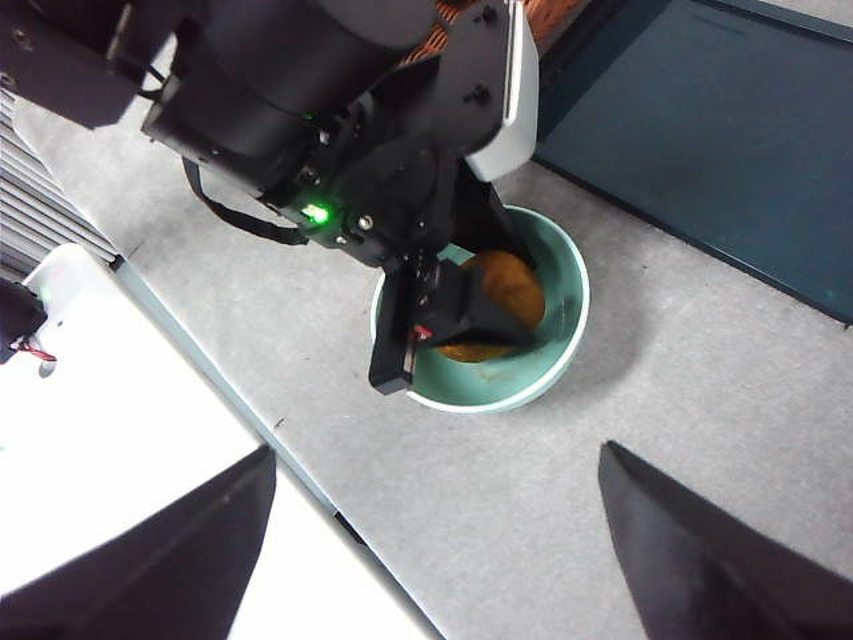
Which of the bowl at column 572, row 286 and the plate at column 720, row 120 is closer to the fingertips?
I'd say the bowl.

What's the forward offset of the golden fruit at column 509, row 298 from the fingertips along the tool axis?
Still 18.6 centimeters.

Please say if the golden fruit at column 509, row 298 is on the left or right of the tool.
Right, as far as I can tell.

